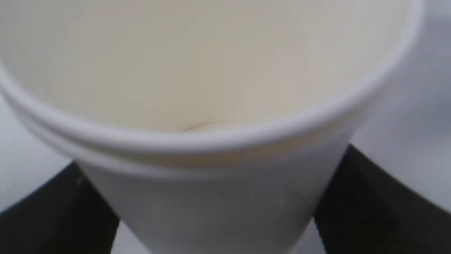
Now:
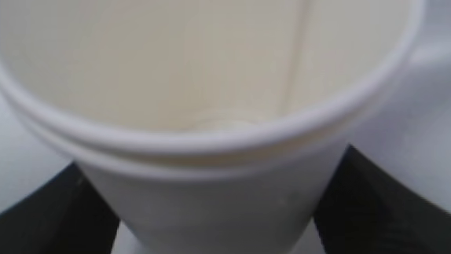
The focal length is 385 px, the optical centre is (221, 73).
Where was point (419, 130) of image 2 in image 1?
[407, 153]
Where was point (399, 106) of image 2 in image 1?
[390, 133]
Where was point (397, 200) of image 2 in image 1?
on the gripper
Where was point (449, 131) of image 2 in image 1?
[432, 155]
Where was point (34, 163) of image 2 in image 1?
hidden
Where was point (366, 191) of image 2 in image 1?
on the gripper
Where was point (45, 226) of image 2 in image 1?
on the gripper
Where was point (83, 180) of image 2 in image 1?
on the gripper
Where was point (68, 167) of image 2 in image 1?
on the gripper
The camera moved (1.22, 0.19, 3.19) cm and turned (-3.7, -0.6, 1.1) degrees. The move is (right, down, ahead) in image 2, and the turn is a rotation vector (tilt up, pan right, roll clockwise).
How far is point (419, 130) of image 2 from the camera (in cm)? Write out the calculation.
Same point in image 1: (407, 153)
Lens distortion: small
Corrected for the turn = (407, 153) rotated by (3.7, 0.6, -1.1) degrees = (411, 124)
Parallax in x = 411 - 419 = -8 px, too small to triangulate
Estimated depth ≈ 16.1 cm
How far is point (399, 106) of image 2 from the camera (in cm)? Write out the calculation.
Same point in image 1: (390, 133)
Lens distortion: small
Corrected for the turn = (390, 133) rotated by (3.7, 0.6, -1.1) degrees = (394, 105)
Parallax in x = 394 - 399 = -5 px, too small to triangulate
Estimated depth ≈ 17.1 cm
